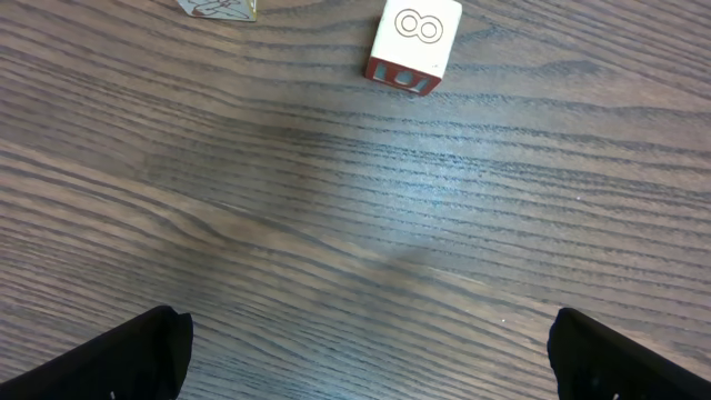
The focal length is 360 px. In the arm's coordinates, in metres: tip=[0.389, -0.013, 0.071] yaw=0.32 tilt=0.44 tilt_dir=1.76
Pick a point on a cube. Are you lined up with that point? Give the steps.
Cube: pixel (418, 26)
Spot straight below the gripper: (344, 269)
Gap right in the picture ≈ 0.026 m
Gap up in the picture ≈ 0.102 m
Picture right, in the arm's axes = (cos(yaw), sin(yaw)) = (cos(0.32), sin(0.32)) = (0.949, 0.315)
Picture up, in the arm's axes = (-sin(yaw), cos(yaw)) = (-0.315, 0.949)
Move = gap right × picture right + gap up × picture up = 0.026 × (0.949, 0.315) + 0.102 × (-0.315, 0.949) = (-0.007, 0.105) m
Goal = tip + move = (0.389, -0.013) + (-0.007, 0.105) = (0.382, 0.092) m
Distance to move = √((-0.007)² + 0.105²) = 0.105 m
Lined up (within 0.02 m)? 0.105 ≥ 0.02, so no
